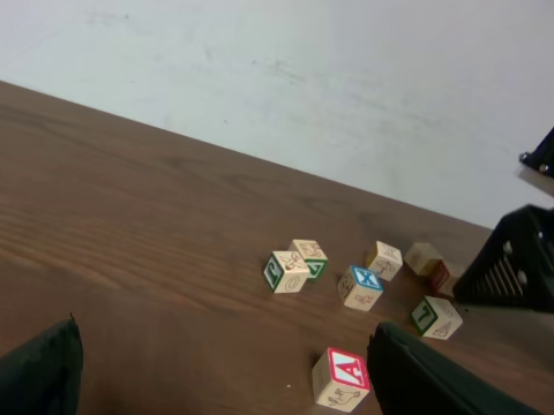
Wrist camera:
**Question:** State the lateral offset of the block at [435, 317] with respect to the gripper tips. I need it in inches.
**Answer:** 8.1 in right

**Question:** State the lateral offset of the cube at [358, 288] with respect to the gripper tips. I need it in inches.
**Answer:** 5.1 in right

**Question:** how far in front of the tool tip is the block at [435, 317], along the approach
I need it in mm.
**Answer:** ~210 mm

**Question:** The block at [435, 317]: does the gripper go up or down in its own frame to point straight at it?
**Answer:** down

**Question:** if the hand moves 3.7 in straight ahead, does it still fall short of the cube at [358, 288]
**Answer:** yep

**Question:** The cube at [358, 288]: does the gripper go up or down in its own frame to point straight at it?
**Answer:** down

